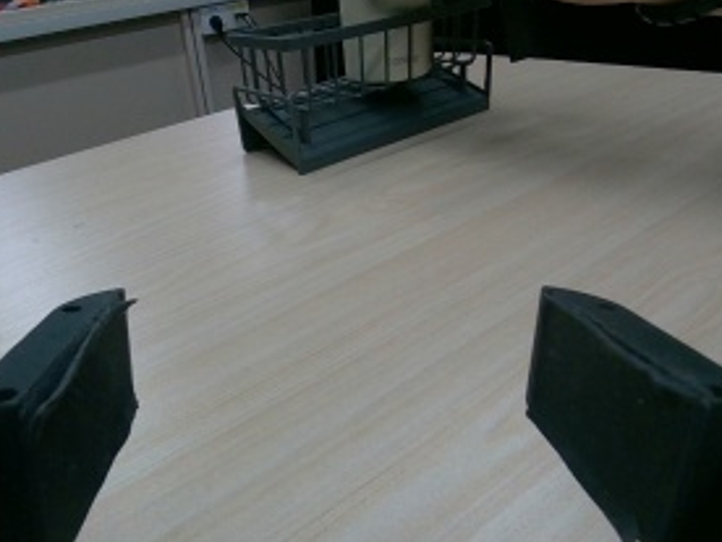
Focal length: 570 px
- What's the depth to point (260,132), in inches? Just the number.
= 19.2
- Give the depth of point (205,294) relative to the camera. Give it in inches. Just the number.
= 12.3
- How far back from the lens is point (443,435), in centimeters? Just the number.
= 21.7
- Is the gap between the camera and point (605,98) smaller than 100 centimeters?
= yep
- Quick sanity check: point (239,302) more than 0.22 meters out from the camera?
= yep
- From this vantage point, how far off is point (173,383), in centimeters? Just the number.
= 24.7
